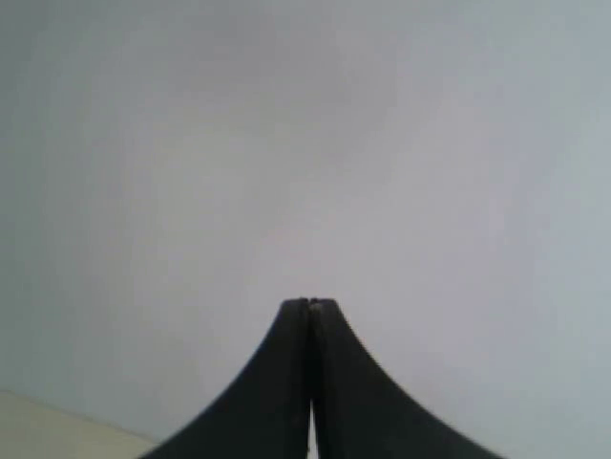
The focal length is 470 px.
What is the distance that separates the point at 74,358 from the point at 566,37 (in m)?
0.764

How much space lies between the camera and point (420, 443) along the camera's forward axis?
2.37 inches

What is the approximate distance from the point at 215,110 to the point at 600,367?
2.216 ft

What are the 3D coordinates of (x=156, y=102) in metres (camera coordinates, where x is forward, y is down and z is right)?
(0.599, -0.134, -0.187)

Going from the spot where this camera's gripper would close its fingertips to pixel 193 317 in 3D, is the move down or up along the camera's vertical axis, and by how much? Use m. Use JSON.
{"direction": "down", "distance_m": 0.118}

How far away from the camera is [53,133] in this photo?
23.08 inches

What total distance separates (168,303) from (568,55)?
0.616 m

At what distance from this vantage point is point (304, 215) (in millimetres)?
633

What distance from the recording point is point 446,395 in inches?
27.47

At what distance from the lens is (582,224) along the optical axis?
66.2cm

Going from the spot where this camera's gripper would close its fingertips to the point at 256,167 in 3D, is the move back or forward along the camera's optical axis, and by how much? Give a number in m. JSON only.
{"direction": "forward", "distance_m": 0.498}

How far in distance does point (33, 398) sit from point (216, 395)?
9.48 inches

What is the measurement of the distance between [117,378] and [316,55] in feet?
1.651

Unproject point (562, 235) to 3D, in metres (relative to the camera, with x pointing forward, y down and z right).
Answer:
(0.662, 0.038, 0.362)

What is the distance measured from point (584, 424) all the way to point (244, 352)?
0.533 metres

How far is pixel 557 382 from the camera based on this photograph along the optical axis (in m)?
0.708

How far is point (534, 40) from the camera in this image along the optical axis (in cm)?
60.3

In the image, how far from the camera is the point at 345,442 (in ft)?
0.201

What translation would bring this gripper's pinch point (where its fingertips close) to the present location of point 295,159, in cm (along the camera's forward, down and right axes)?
(50.0, -9.7, -1.2)

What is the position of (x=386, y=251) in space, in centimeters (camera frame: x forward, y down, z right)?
(65.0, 6.0, 11.4)

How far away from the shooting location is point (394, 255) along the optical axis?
65.2 cm

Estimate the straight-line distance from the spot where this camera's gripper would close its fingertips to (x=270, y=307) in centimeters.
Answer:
54.7
